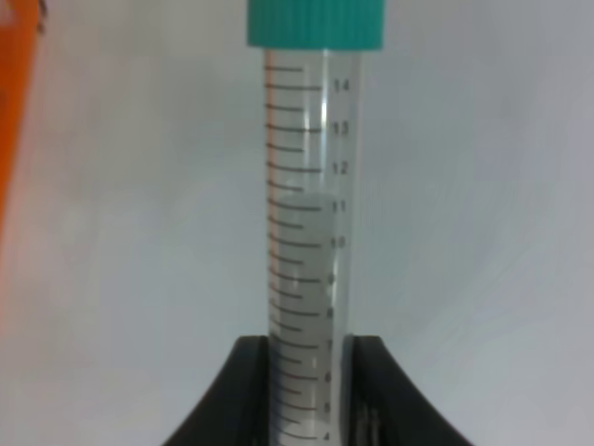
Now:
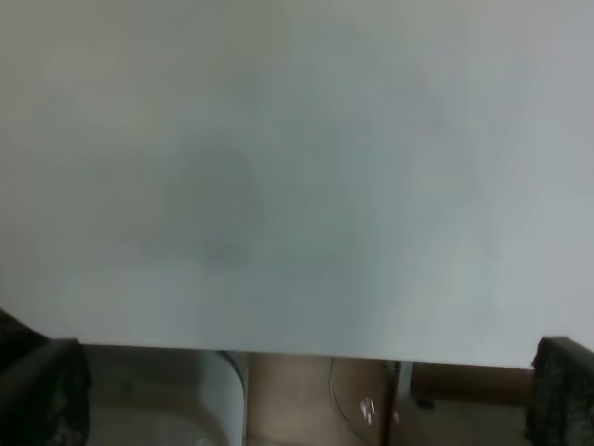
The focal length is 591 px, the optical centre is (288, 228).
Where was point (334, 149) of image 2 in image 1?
out of view
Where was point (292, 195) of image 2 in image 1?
out of view
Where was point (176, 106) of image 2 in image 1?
out of view
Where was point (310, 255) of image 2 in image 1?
out of view
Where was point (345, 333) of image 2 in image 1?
out of view
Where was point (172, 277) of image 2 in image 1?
out of view
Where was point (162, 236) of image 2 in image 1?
out of view
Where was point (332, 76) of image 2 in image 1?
out of view
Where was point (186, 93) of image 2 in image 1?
out of view
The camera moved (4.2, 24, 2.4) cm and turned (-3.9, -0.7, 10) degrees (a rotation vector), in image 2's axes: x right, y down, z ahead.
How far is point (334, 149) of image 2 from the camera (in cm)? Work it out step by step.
In image 1: out of view, so can't triangulate
Depth ~ 30.5 cm
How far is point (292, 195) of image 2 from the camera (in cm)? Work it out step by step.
In image 1: out of view, so can't triangulate
Depth ~ 30.7 cm
